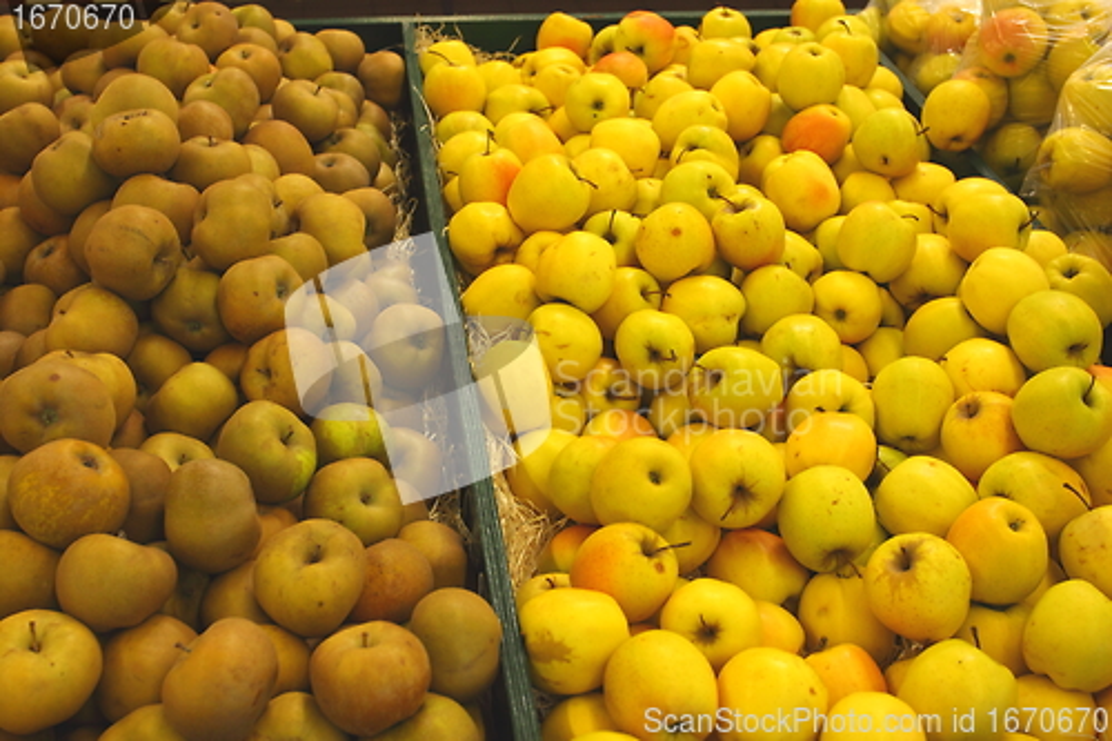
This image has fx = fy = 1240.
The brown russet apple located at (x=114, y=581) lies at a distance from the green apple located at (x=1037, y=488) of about 23.3 inches.
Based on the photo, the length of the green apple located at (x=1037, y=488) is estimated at 2.9 inches.
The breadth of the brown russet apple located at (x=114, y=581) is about 2.7 inches.
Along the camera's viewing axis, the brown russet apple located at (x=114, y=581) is 27.5 inches out.
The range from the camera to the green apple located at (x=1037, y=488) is 33.0 inches.
